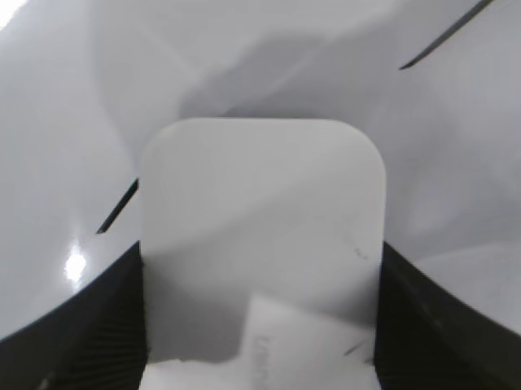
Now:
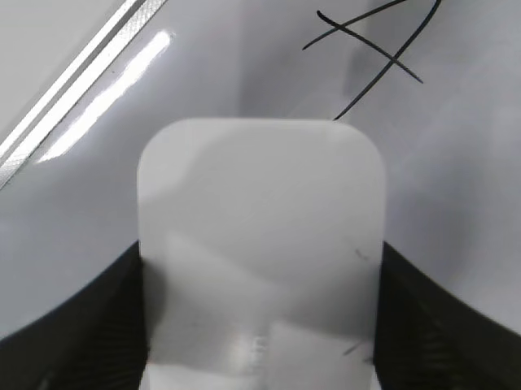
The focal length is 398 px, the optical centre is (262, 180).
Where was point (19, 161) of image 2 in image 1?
out of view
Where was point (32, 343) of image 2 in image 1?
on the gripper
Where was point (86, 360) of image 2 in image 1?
on the gripper
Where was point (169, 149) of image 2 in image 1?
moved
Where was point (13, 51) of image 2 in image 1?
out of view
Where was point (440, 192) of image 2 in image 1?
out of view
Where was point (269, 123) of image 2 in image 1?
moved
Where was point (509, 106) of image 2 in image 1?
out of view
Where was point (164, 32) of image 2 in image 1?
out of view
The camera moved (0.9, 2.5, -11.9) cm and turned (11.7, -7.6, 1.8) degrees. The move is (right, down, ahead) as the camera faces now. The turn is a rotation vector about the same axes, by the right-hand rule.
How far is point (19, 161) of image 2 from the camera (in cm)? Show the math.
Match in image 1: out of view, so can't triangulate
Depth by eye ≈ 26.5 cm
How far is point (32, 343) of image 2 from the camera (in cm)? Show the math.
Match in image 1: it moves with the camera, so can't triangulate
Depth by eye ≈ 6.9 cm
